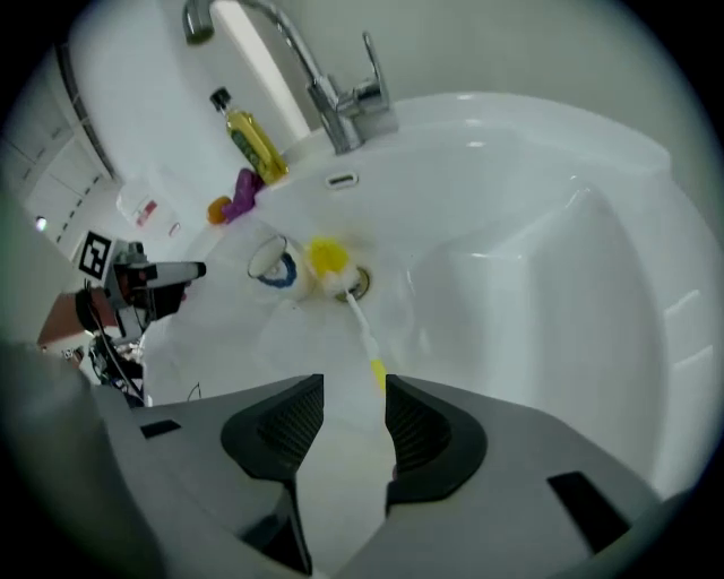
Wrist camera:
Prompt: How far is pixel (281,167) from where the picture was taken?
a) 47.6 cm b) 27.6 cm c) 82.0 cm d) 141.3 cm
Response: b)

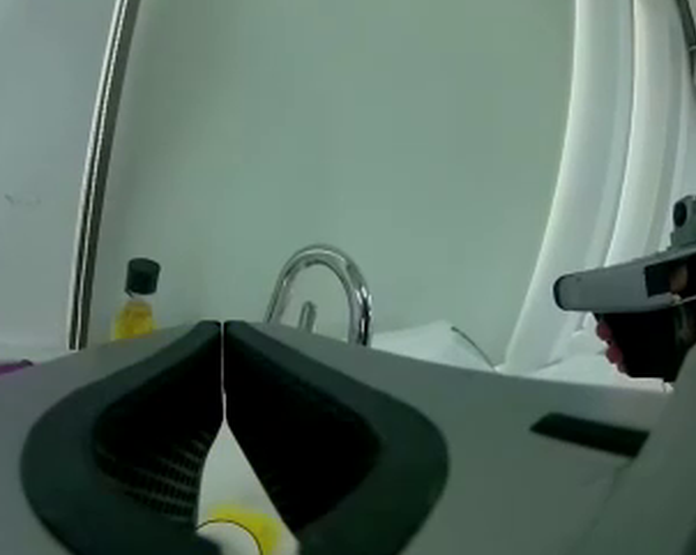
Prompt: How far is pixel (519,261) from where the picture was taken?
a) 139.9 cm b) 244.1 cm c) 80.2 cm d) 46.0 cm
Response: a)

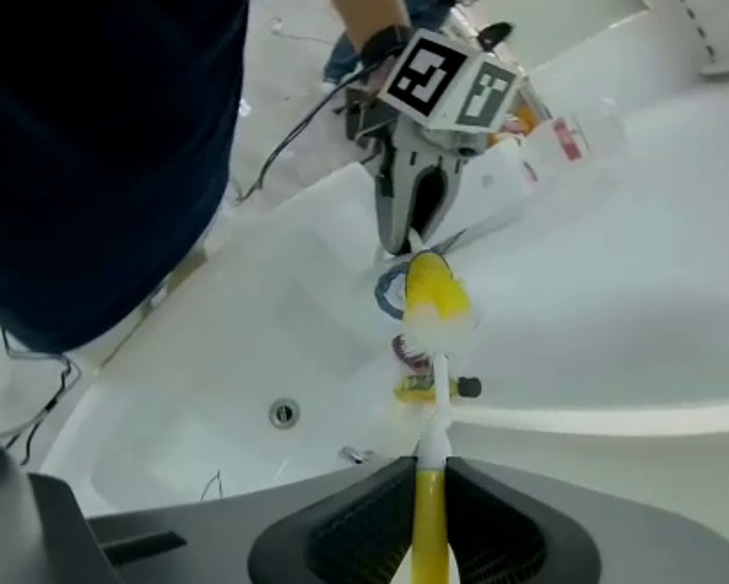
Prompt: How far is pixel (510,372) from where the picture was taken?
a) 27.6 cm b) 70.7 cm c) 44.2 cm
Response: c)

